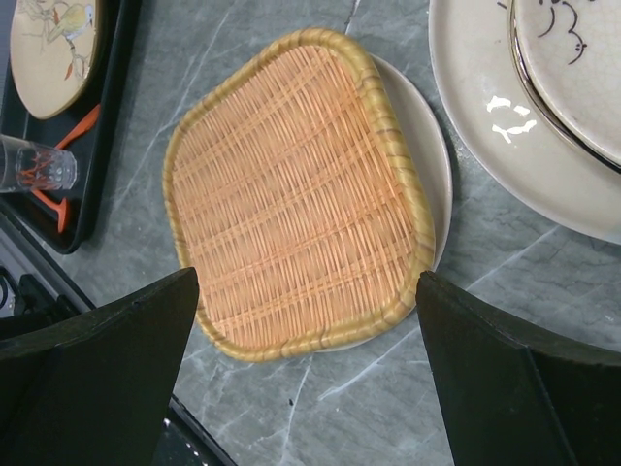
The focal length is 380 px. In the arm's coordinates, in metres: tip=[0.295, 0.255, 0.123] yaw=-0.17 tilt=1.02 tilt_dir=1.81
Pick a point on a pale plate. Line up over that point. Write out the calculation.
Pale plate: at (421, 130)
Where the gripper would land: (387, 266)
Error right in the picture ≈ 0.015 m
Error up in the picture ≈ 0.080 m
Picture right, in the arm's axes = (cos(yaw), sin(yaw)) = (cos(-0.17), sin(-0.17)) = (0.986, -0.169)
Picture up, in the arm's axes = (-sin(yaw), cos(yaw)) = (0.169, 0.986)
Move = error right · picture right + error up · picture up = 0.015 · (0.986, -0.169) + 0.080 · (0.169, 0.986) = (0.028, 0.076) m
New position = tip + move = (0.295, 0.255) + (0.028, 0.076) = (0.323, 0.331) m
Length of the move = √(0.028² + 0.076²) = 0.081 m
Lined up already (within 0.02 m)? 0.081 ≥ 0.02, so no
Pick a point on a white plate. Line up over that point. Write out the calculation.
White plate: at (550, 175)
Where the gripper would land: (387, 266)
Error right in the picture ≈ 0.081 m
Error up in the picture ≈ 0.042 m
Picture right, in the arm's axes = (cos(yaw), sin(yaw)) = (cos(-0.17), sin(-0.17)) = (0.986, -0.169)
Picture up, in the arm's axes = (-sin(yaw), cos(yaw)) = (0.169, 0.986)
Move = error right · picture right + error up · picture up = 0.081 · (0.986, -0.169) + 0.042 · (0.169, 0.986) = (0.087, 0.028) m
New position = tip + move = (0.295, 0.255) + (0.087, 0.028) = (0.382, 0.283) m
Length of the move = √(0.087² + 0.028²) = 0.091 m
Lined up already (within 0.02 m)? 0.091 ≥ 0.02, so no
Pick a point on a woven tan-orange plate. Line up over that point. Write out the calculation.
Woven tan-orange plate: at (303, 225)
Where the gripper would land: (387, 266)
Error right in the picture ≈ -0.062 m
Error up in the picture ≈ 0.024 m
Picture right, in the arm's axes = (cos(yaw), sin(yaw)) = (cos(-0.17), sin(-0.17)) = (0.986, -0.169)
Picture up, in the arm's axes = (-sin(yaw), cos(yaw)) = (0.169, 0.986)
Move = error right · picture right + error up · picture up = -0.062 · (0.986, -0.169) + 0.024 · (0.169, 0.986) = (-0.057, 0.034) m
New position = tip + move = (0.295, 0.255) + (-0.057, 0.034) = (0.238, 0.289) m
Length of the move = √((-0.057)² + 0.034²) = 0.066 m
Lined up already (within 0.02 m)? 0.066 ≥ 0.02, so no
